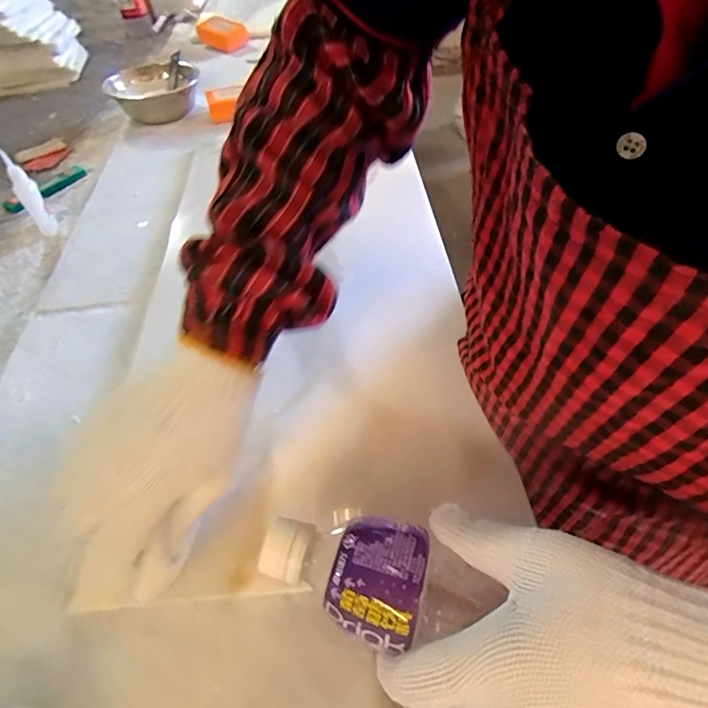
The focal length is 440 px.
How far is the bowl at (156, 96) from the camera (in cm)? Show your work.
Endpoints: (103, 92), (199, 73)
Actual size ≈ 16.0 cm
Size in pixels = √((199 - 103)² + (92 - 73)²) = 98 px
Depth = focal length · actual size / size in pixels = 440 · 16.0 / 98 = 71.8 cm
